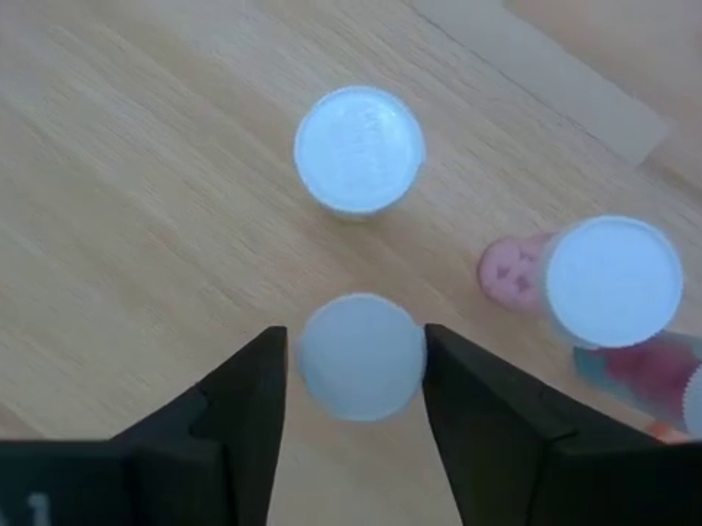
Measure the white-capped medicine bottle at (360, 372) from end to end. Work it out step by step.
Physical span ~ 2.5 cm
Opposite edges: (360, 292), (360, 420)
Span in the image = 420 - 292 = 128 px
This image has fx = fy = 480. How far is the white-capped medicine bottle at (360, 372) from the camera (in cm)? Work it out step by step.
Depth = focal length * physical span / span in the image = 480 * 2.5 / 128 = 9.4 cm
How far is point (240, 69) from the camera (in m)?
0.164
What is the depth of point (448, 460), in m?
0.088
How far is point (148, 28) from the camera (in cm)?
16.8
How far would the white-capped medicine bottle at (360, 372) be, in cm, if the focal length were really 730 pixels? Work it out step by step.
Depth = focal length * physical span / span in the image = 730 * 2.5 / 128 = 14.3 cm
